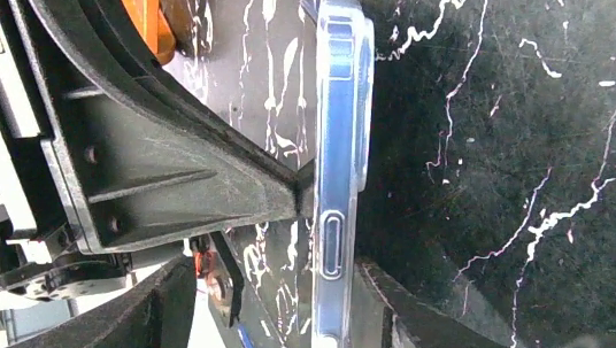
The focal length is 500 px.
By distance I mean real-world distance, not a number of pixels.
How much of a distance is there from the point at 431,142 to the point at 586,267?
0.184 ft

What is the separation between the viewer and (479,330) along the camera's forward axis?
0.489ft

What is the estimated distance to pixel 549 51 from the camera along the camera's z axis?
0.114 m

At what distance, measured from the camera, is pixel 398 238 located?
0.177 m

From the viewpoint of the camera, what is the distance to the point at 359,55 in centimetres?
11.7

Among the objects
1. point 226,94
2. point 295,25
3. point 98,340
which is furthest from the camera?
point 226,94

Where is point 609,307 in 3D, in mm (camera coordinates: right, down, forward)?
(68, 30, 111)

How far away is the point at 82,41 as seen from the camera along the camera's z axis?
0.554 feet

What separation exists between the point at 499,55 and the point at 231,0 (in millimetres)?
178

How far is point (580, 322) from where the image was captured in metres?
0.119

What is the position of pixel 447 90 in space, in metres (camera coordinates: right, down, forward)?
(0.039, -0.023, 0.144)

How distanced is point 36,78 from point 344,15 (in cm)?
11.2

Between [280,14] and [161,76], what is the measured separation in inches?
2.34

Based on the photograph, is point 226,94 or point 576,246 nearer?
point 576,246

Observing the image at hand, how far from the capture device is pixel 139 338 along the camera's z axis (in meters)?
0.087

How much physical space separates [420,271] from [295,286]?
0.363 feet

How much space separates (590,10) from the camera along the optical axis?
0.105 metres

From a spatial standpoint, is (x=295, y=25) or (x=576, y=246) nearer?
(x=576, y=246)

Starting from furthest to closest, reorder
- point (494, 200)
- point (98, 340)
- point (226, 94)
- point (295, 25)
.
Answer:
point (226, 94) → point (295, 25) → point (494, 200) → point (98, 340)

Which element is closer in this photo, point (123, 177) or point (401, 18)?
point (401, 18)

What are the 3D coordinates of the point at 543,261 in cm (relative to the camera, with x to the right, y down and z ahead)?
(5.9, 2.2, 12.5)

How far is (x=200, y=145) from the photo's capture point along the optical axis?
18.4 centimetres

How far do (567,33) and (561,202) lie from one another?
0.124 ft
